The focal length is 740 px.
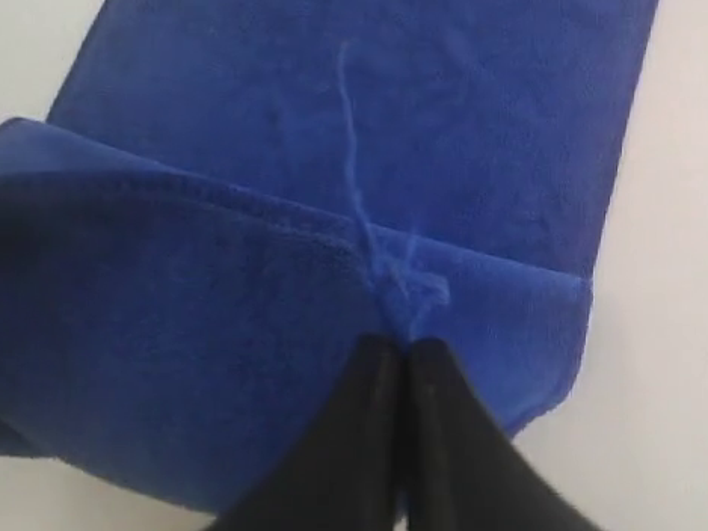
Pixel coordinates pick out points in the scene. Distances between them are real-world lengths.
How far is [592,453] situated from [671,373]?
49 mm

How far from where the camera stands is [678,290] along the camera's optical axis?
33.1 cm

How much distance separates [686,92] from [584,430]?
17.1cm

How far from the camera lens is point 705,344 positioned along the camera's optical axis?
32.3cm

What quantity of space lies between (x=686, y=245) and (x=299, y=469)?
0.984 ft

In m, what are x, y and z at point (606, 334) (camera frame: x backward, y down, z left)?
(-0.331, 0.031, -0.113)

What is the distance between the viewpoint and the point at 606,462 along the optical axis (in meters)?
0.318

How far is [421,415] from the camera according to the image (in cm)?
9.4

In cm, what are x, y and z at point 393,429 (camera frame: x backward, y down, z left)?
(-9.8, 2.1, -0.5)

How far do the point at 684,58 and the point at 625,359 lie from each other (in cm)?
15.6

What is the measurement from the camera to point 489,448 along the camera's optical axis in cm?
8.6

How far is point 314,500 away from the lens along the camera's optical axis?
75 millimetres

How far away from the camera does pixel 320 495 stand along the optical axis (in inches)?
2.99

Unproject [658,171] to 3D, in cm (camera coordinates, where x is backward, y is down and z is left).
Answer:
(-34.6, -4.5, -14.5)

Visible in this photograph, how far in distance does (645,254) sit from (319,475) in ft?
0.962

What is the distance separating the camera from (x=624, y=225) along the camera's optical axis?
0.342 meters

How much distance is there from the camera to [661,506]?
0.311 metres
